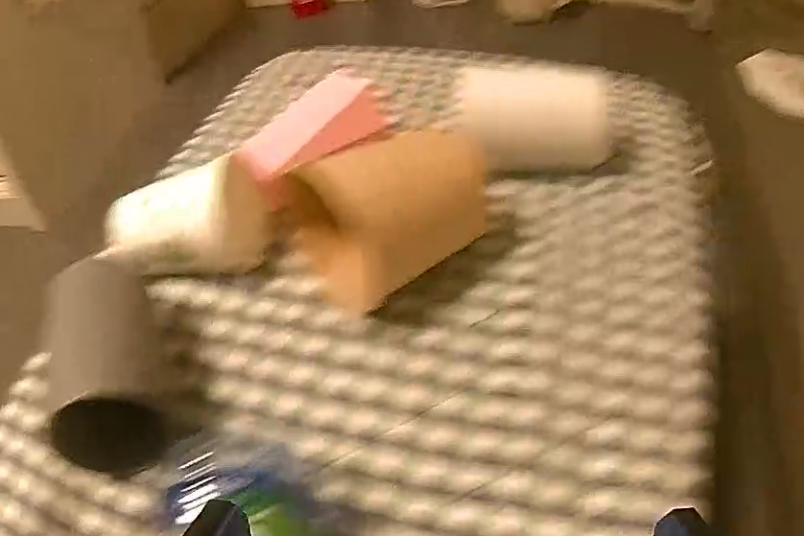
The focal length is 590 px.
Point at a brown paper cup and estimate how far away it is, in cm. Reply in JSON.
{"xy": [376, 214], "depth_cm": 27.2}
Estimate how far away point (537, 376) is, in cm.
30.2
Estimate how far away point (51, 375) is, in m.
0.233
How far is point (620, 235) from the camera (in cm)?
36.2
